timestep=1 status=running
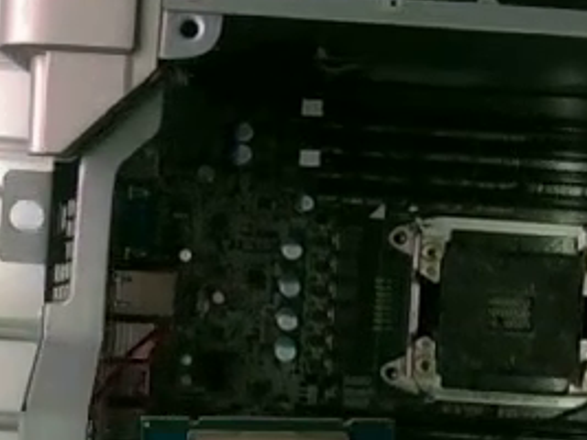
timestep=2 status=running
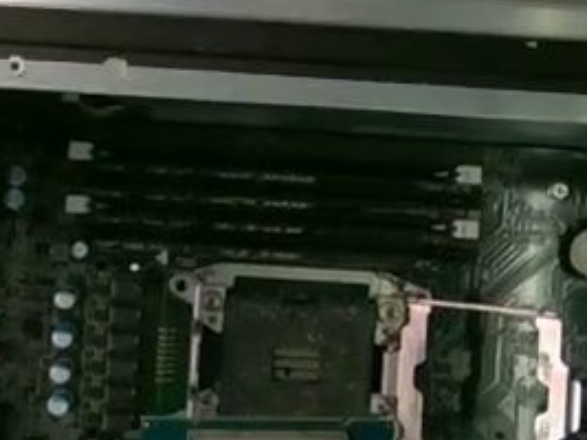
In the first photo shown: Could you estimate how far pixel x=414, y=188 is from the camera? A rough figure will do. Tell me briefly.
From the lens, pixel x=414, y=188 is about 365 millimetres away.
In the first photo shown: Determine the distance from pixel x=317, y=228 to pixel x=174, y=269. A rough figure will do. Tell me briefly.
The segment joining pixel x=317, y=228 and pixel x=174, y=269 has a length of 63 millimetres.
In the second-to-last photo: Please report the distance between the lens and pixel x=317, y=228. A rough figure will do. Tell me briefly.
Looking through the camera, pixel x=317, y=228 is about 362 millimetres away.
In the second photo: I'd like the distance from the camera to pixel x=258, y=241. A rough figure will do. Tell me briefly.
From where the picture was taken, pixel x=258, y=241 is about 343 millimetres away.
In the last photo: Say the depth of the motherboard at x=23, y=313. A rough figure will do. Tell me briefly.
The distance between the lens and the motherboard at x=23, y=313 is 337 millimetres.
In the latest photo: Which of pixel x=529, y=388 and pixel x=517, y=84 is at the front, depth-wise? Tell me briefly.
For pixel x=529, y=388 versus pixel x=517, y=84, closer to the camera is pixel x=517, y=84.
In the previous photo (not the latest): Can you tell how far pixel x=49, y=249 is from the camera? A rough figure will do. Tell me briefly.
Relative to the camera, pixel x=49, y=249 sits at a depth of 224 millimetres.
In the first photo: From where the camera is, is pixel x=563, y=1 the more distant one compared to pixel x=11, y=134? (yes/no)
No
